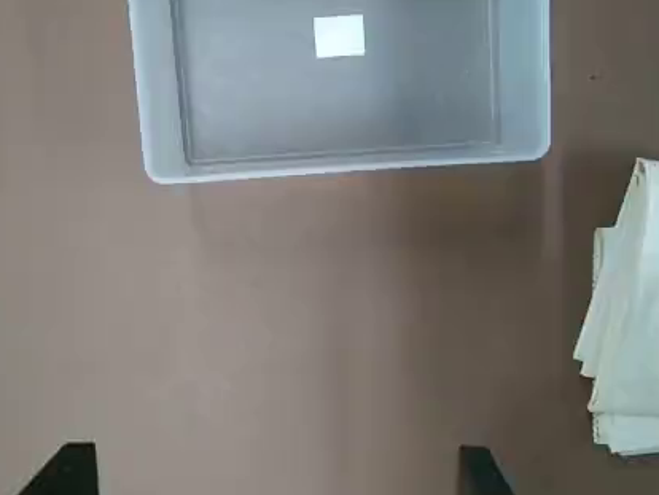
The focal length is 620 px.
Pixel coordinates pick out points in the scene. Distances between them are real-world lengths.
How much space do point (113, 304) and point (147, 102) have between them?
0.699 feet

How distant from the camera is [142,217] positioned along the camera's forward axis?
591mm

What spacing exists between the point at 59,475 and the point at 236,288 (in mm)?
481

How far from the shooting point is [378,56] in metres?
0.579

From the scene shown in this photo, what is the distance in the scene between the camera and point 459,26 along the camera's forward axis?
0.577 m

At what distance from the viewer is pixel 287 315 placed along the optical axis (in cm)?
60.8

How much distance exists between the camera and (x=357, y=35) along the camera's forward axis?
575mm

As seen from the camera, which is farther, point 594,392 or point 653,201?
point 594,392

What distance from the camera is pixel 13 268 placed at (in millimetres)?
594

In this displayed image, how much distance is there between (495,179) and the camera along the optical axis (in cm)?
59.5

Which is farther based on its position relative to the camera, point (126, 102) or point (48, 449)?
point (48, 449)

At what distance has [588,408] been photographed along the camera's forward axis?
0.617 metres

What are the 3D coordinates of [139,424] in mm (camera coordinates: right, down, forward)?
(-193, 179, 619)

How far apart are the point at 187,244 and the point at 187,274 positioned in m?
0.030

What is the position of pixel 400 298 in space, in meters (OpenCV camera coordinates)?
(0.069, 0.050, 0.608)

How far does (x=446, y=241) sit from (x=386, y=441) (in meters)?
0.213

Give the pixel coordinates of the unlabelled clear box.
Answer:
[338, 42]
